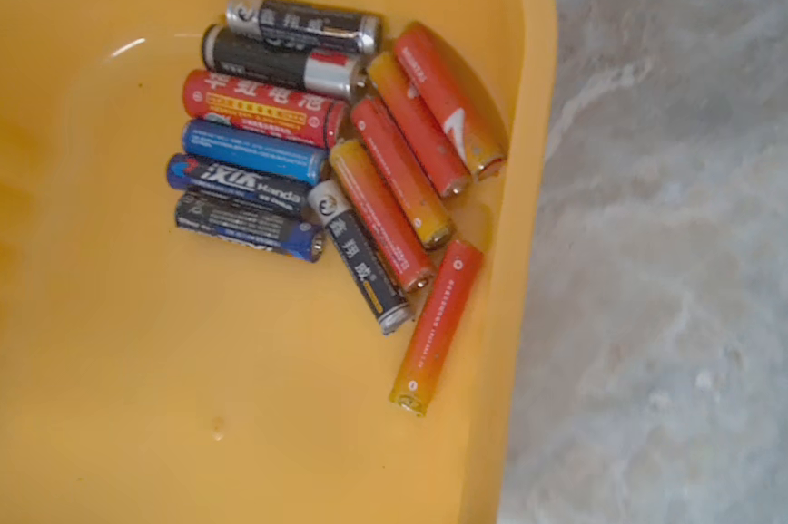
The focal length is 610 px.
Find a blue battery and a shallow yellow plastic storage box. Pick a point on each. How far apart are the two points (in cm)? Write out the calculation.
Blue battery: pixel (247, 150), depth ~ 18.0 cm
Shallow yellow plastic storage box: pixel (132, 500), depth ~ 17.5 cm
Gap across the image ~ 9.9 cm
Depth gap = 18.0 - 17.5 = 0.5 cm
Total distance = sqrt(gap across the image**2 + depth gap**2) = sqrt(9.9**2 + 0.5**2) = 9.9 cm
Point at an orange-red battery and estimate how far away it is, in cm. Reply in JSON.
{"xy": [441, 315], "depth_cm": 16.6}
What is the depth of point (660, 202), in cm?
21.3
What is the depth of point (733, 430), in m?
0.207
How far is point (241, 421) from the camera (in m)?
0.175
